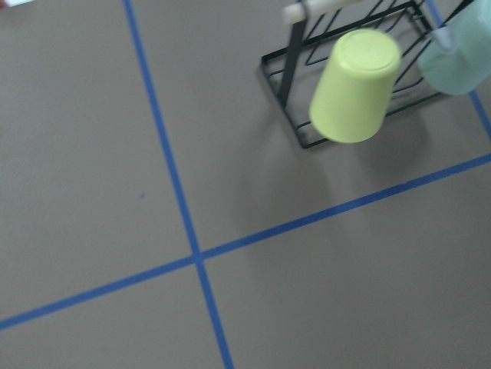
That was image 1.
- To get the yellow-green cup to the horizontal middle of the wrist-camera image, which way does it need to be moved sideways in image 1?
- left
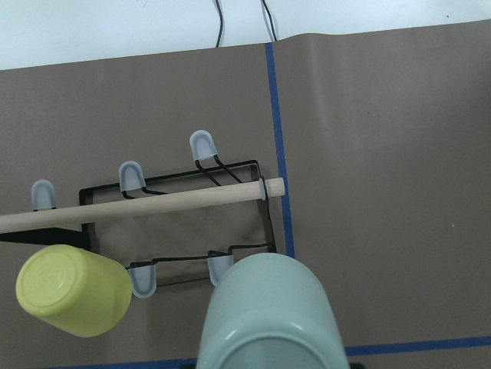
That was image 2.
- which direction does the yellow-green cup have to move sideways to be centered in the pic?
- right
